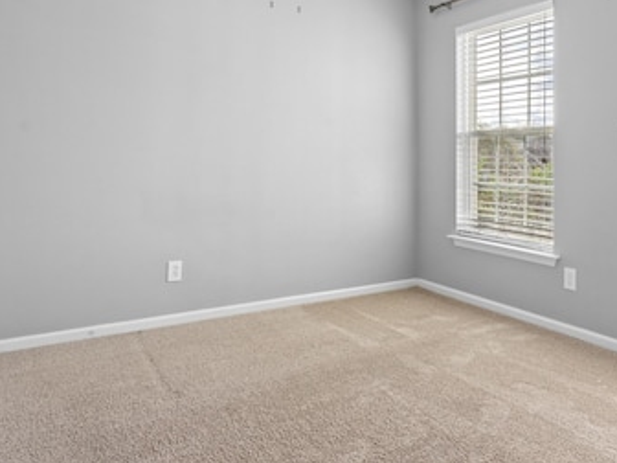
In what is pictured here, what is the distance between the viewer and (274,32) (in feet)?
13.0

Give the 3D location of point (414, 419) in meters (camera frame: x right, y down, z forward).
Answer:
(0.45, 0.77, 2.37)

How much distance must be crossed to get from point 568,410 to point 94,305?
2.72 metres

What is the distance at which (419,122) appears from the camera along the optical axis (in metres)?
4.54

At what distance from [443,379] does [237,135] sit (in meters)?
2.14

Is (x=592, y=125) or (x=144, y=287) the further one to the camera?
(x=144, y=287)

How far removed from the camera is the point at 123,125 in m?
3.61

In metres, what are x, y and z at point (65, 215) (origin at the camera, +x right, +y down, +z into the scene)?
(-1.38, -0.11, 3.54)

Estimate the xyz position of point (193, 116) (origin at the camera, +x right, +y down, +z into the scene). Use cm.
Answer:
(-73, -76, 379)

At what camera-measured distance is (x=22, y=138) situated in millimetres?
3389

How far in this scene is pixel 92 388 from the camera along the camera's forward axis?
2907 mm

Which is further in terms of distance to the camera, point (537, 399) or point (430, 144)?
point (430, 144)

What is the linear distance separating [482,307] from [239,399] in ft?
6.57

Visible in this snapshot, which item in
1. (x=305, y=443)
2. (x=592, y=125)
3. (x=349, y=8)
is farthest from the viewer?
(x=349, y=8)

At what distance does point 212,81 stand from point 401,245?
78.0 inches

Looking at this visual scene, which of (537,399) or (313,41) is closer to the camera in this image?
(537,399)

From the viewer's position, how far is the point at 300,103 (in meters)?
4.11

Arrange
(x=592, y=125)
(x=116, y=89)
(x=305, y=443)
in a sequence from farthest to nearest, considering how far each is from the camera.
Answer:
(x=116, y=89) > (x=592, y=125) > (x=305, y=443)

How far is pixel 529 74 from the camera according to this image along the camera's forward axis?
3.47 m

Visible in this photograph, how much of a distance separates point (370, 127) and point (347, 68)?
492 mm

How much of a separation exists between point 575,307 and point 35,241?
3.15 meters

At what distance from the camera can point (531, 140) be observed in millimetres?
3543

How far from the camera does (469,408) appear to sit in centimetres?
244
